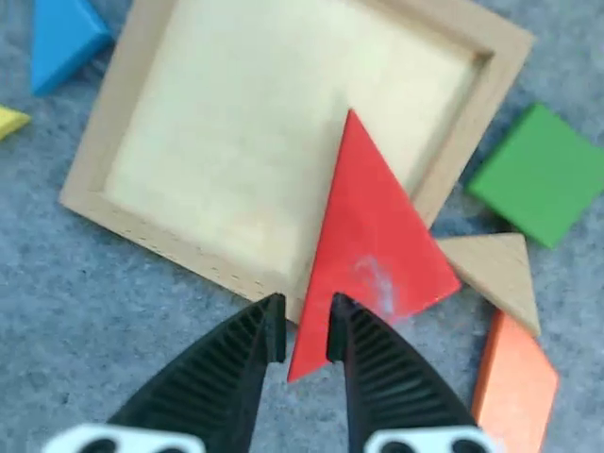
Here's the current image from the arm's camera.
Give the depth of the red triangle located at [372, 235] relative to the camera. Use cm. 14.2
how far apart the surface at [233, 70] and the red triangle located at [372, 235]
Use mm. 74
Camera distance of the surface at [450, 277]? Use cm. 14.4
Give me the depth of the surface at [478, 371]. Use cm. 16.1
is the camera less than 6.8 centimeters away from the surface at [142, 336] no
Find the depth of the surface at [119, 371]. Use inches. 6.7
